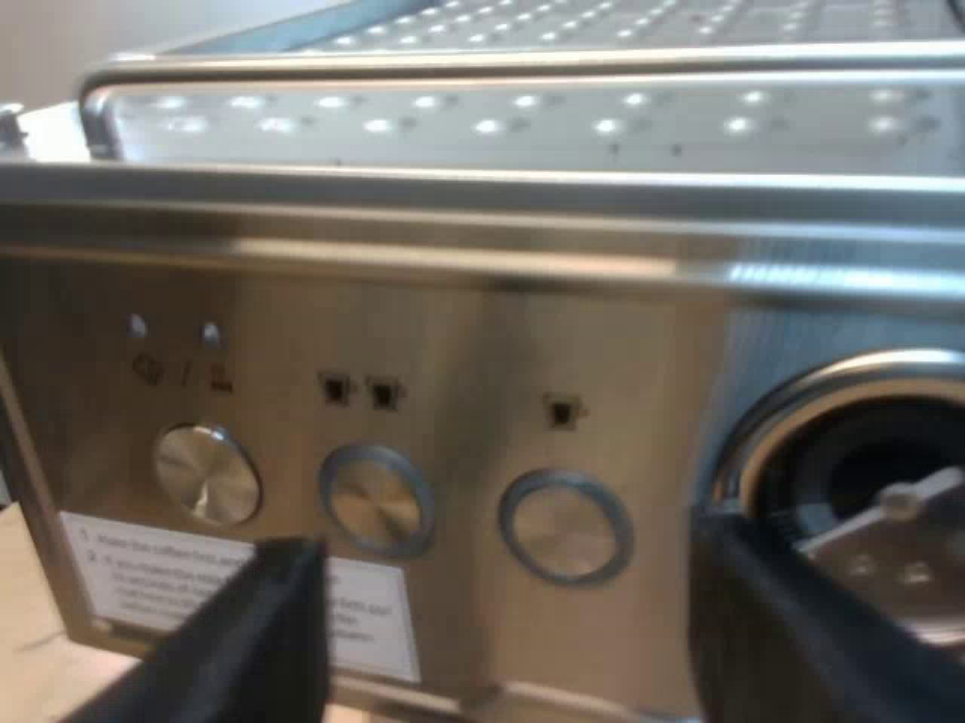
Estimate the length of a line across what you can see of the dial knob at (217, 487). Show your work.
Physical size ≈ 1.9 cm
Opposite edges: (169, 431), (246, 520)
Size in pixels = √((246 − 169)² + (520 − 431)²) = 118 px
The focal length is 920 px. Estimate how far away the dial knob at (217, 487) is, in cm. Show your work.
Depth = focal length × physical size / size in pixels = 920 × 1.9 / 118 = 14.8 cm
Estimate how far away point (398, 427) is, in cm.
13.1
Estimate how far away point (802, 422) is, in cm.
11.3
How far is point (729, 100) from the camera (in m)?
0.130
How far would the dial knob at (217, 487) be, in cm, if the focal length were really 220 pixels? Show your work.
Depth = focal length × physical size / size in pixels = 220 × 1.9 / 118 = 3.5 cm
